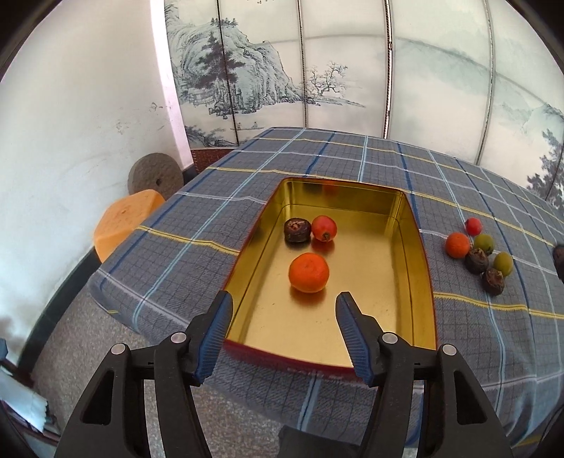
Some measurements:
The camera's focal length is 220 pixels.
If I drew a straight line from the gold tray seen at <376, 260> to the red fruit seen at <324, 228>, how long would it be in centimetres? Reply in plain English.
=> Just about 7.6 centimeters.
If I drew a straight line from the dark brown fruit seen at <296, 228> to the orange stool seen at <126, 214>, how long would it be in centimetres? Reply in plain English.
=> Just about 74.9 centimeters.
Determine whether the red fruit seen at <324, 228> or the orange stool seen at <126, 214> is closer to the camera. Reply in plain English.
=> Pretty sure it's the red fruit.
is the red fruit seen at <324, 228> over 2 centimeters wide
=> Yes.
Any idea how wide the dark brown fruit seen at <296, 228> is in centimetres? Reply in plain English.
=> Just about 3.3 centimeters.
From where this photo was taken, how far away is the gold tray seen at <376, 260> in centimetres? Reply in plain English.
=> Its depth is about 24.3 centimeters.
